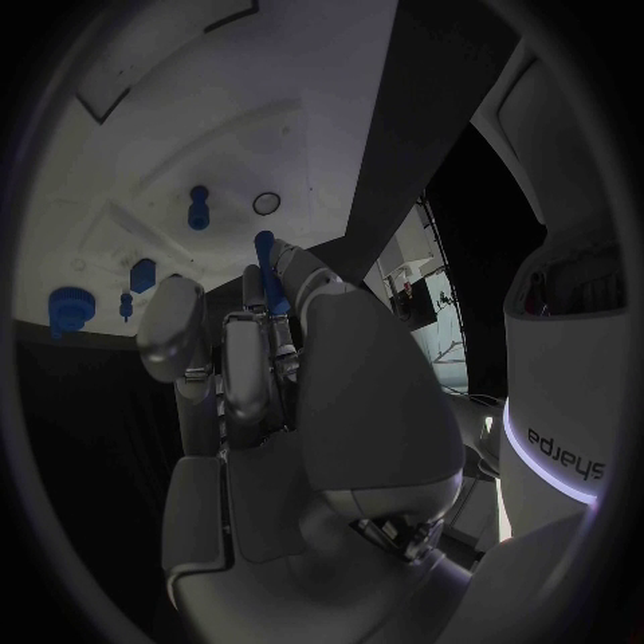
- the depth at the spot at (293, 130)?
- about 3.2in
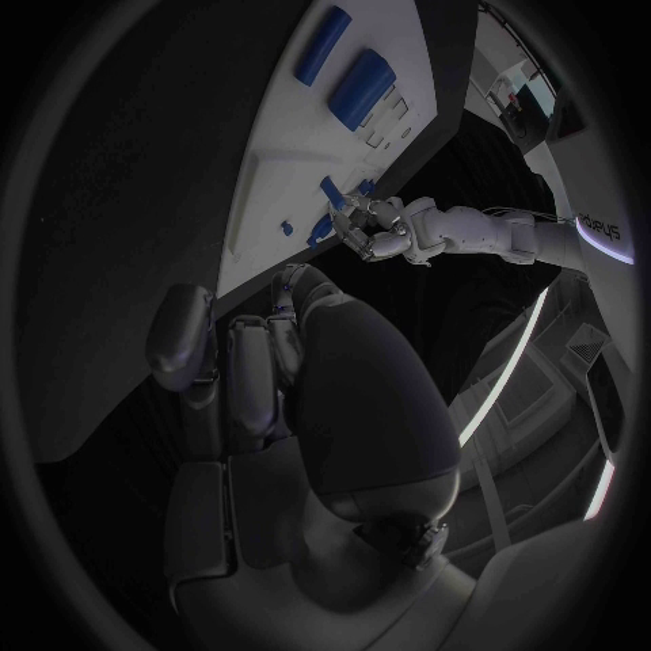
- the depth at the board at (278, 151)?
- about 5.1in
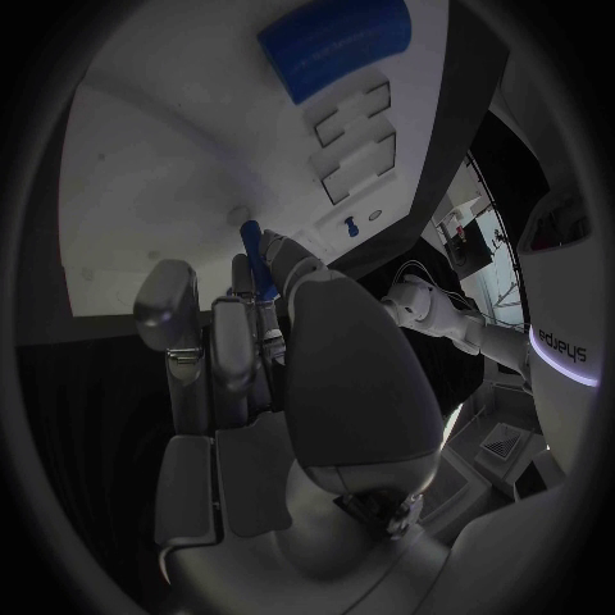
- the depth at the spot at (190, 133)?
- about 2.2in
